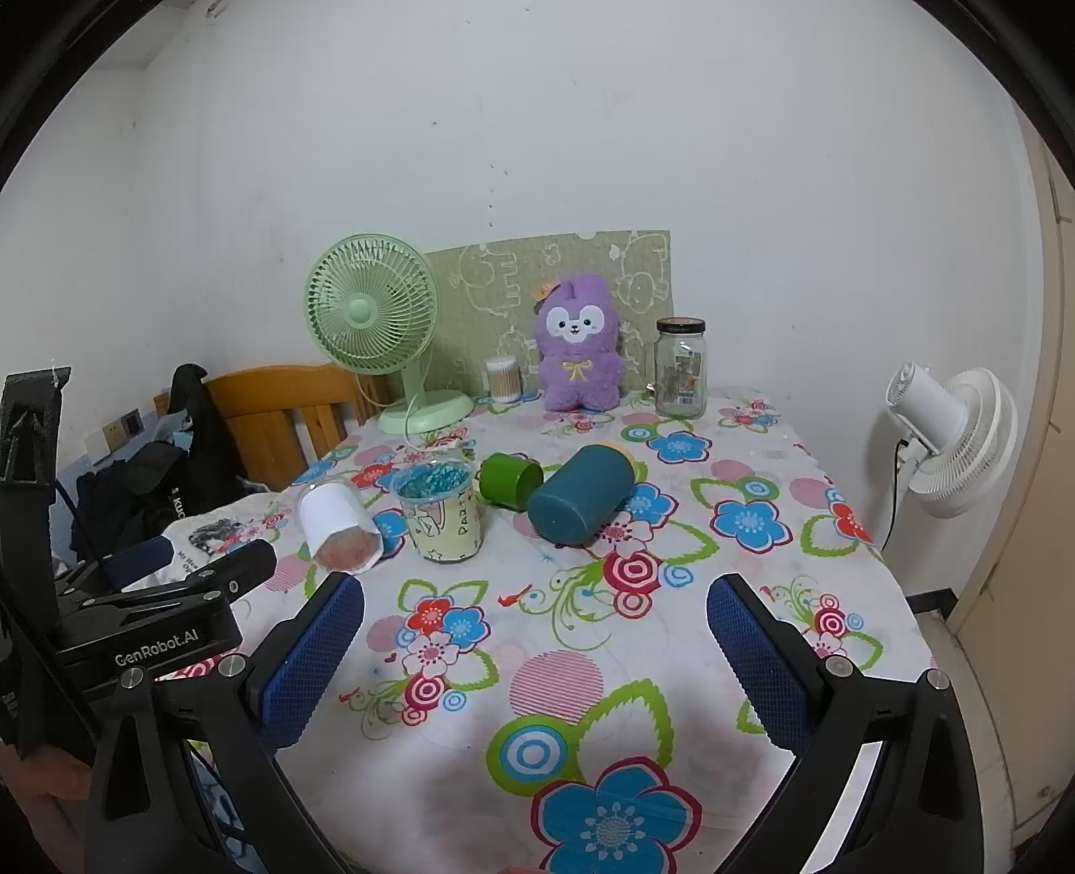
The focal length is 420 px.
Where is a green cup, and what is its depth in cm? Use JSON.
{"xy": [509, 481], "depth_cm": 40.1}
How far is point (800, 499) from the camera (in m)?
0.367
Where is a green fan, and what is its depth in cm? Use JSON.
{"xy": [371, 290], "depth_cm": 51.5}
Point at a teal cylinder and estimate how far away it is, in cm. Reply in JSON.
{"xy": [584, 493], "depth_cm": 34.8}
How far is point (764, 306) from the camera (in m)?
0.612
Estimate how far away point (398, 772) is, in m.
0.180
